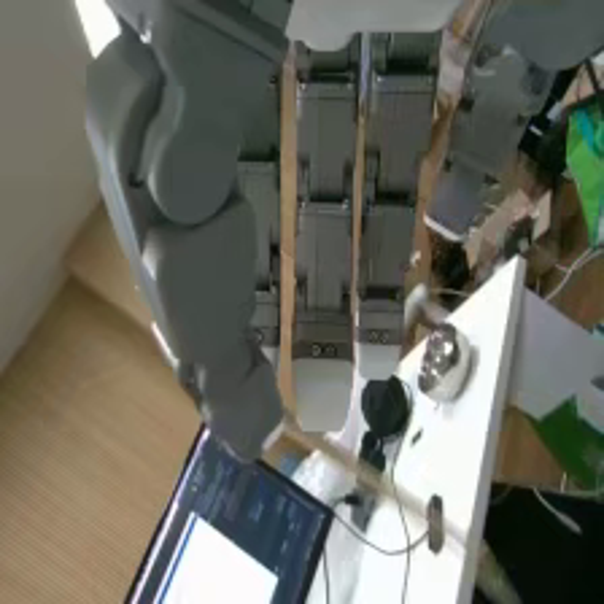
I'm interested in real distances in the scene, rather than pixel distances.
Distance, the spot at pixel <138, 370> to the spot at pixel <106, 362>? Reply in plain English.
Best guess: 21 centimeters.

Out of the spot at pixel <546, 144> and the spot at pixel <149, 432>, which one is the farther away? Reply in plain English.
That's the spot at pixel <149, 432>.

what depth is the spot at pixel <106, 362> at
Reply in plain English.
246 centimeters.

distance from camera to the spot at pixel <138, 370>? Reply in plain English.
Looks like 249 centimeters.

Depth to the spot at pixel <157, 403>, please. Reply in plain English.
247 centimeters.

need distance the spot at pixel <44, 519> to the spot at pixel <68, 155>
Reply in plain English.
Around 161 centimeters, point to point.

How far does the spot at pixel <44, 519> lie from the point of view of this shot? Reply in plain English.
About 215 centimeters from the camera.

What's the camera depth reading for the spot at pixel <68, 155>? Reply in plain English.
It's 211 centimeters away.

